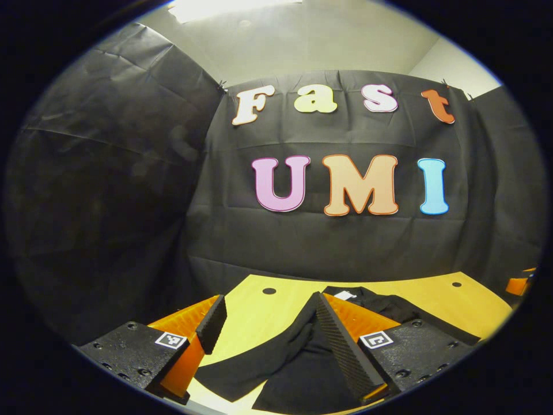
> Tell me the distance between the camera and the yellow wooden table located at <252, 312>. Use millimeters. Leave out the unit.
451
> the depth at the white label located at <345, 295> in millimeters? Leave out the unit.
529
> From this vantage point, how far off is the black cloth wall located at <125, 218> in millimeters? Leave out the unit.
511
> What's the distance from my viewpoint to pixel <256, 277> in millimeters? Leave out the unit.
695
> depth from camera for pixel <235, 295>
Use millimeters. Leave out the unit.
543
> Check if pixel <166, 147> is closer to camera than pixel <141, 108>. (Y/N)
N
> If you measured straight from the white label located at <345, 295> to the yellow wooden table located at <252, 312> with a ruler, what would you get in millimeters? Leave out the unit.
318
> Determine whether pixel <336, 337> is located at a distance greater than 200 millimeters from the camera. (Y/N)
N
